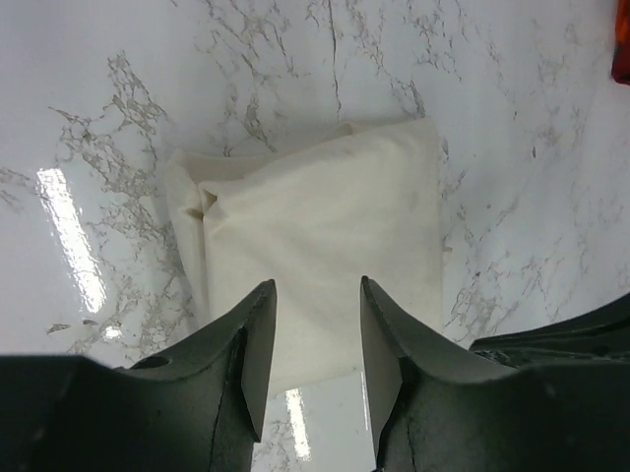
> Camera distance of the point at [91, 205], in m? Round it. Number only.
0.26
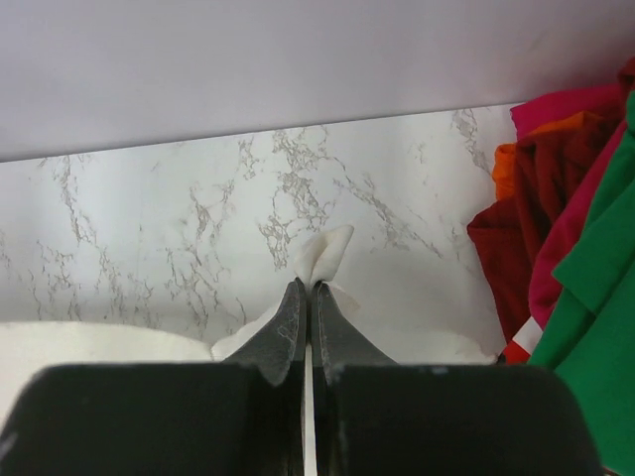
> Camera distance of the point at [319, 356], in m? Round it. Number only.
0.08
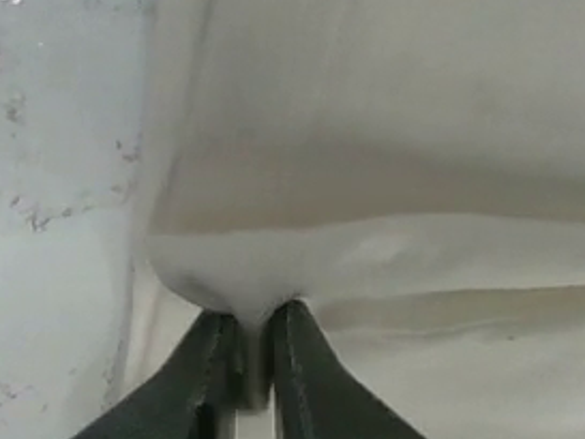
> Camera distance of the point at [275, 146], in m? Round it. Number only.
0.15
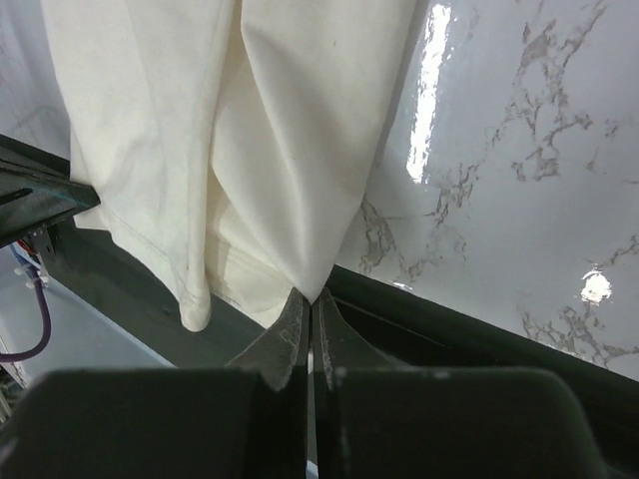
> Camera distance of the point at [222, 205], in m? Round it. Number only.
0.16
